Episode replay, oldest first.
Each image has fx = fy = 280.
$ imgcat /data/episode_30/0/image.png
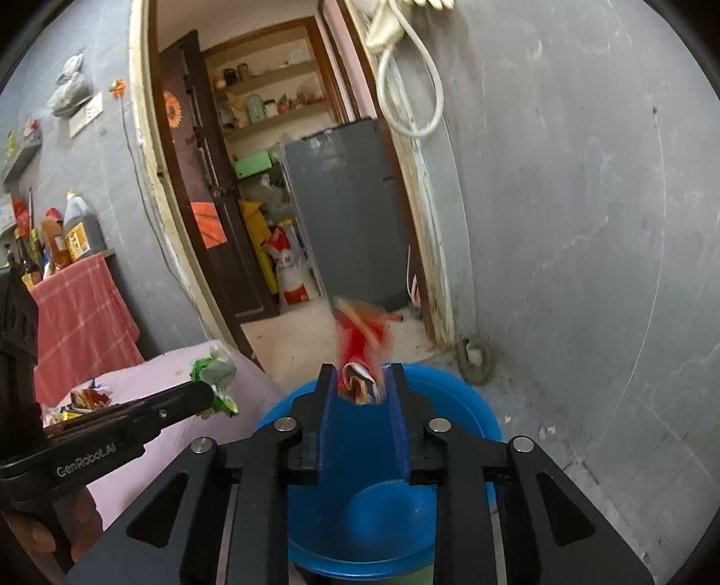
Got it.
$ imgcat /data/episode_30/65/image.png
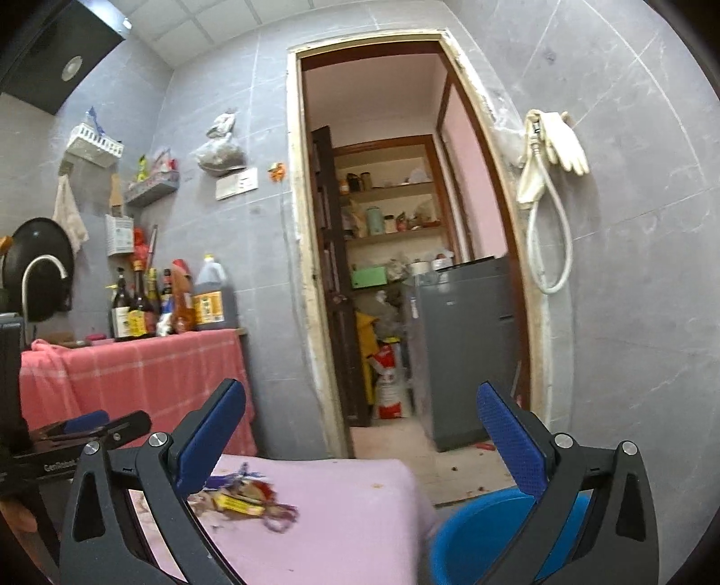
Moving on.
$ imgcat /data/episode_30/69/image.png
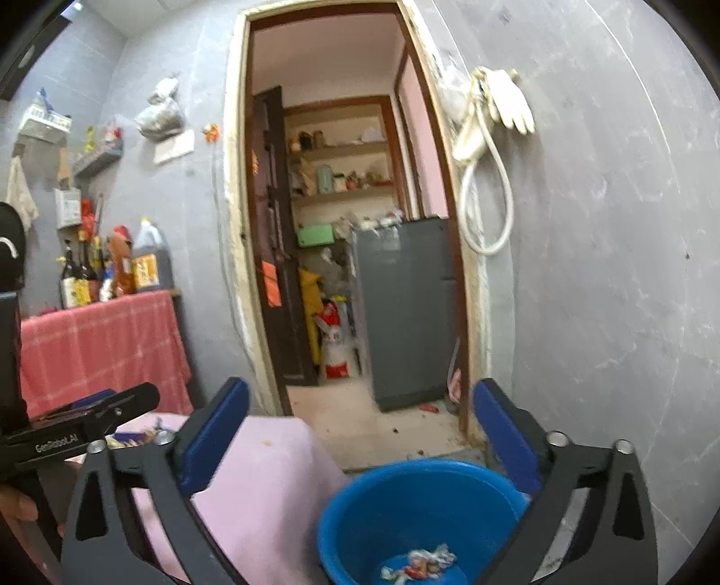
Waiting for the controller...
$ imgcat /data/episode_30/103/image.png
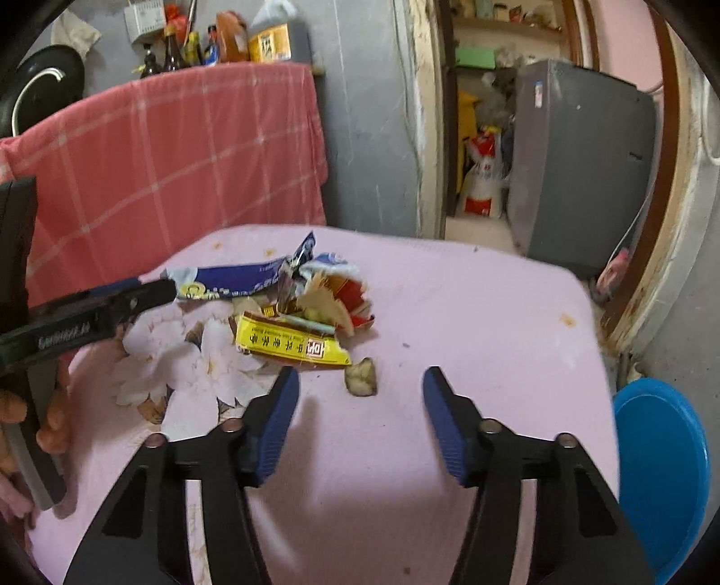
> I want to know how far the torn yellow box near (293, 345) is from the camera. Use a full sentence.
The camera is separated from the torn yellow box near (293, 345) by 148 millimetres.
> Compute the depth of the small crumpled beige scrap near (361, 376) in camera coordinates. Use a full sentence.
The distance from the camera to the small crumpled beige scrap near (361, 376) is 139 millimetres.
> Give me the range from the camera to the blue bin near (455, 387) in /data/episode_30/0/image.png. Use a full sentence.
From the lens, the blue bin near (455, 387) in /data/episode_30/0/image.png is about 295 millimetres away.
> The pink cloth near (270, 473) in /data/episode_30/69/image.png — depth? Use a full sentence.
The distance between the lens and the pink cloth near (270, 473) in /data/episode_30/69/image.png is 277 millimetres.
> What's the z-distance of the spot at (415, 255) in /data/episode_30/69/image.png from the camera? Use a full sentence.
From the lens, the spot at (415, 255) in /data/episode_30/69/image.png is about 1155 millimetres away.
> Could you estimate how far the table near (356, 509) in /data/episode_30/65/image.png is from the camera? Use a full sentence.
From the lens, the table near (356, 509) in /data/episode_30/65/image.png is about 273 millimetres away.
